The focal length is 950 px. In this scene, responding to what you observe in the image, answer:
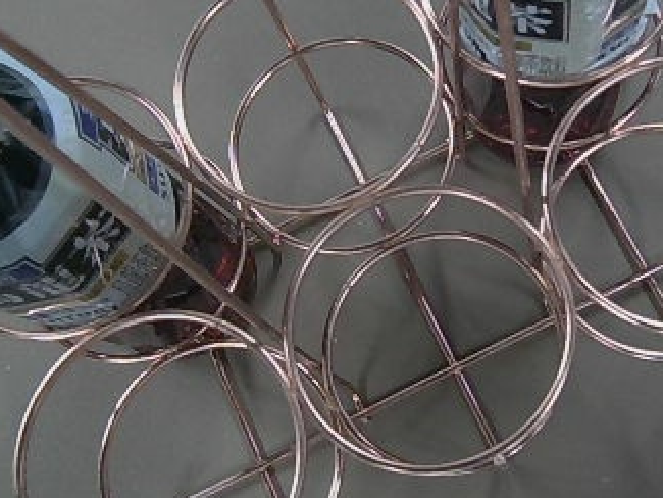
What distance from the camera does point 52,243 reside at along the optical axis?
0.257 m

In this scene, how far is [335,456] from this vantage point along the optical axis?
39.0 centimetres

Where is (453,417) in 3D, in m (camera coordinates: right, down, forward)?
(0.050, 0.070, 0.389)

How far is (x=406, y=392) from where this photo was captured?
0.393 metres

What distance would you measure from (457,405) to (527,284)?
0.059 metres

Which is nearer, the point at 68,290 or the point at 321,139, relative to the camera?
the point at 68,290

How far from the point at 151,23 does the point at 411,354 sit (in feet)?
0.656

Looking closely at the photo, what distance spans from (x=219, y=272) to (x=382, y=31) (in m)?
0.140

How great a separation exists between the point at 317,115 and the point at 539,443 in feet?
0.578

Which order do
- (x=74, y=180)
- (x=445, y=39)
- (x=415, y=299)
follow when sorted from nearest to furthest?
(x=74, y=180)
(x=445, y=39)
(x=415, y=299)

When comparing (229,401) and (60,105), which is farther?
(229,401)

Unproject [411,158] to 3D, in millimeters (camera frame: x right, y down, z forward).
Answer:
(33, -38, 391)

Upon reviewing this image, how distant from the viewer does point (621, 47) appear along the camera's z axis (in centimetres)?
27.8

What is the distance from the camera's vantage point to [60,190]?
0.252 metres

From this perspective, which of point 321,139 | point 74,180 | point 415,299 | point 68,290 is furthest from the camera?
point 321,139

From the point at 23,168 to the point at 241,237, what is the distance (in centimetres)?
15.2

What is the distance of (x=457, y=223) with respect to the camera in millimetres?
409

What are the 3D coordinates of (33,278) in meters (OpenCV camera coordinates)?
(-0.078, 0.008, 0.263)

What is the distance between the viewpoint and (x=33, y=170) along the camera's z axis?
0.248 m

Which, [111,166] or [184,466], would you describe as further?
[184,466]

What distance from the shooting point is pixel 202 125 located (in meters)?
0.443

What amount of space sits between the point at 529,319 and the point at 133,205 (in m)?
0.182

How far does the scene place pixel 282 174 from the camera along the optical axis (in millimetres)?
431
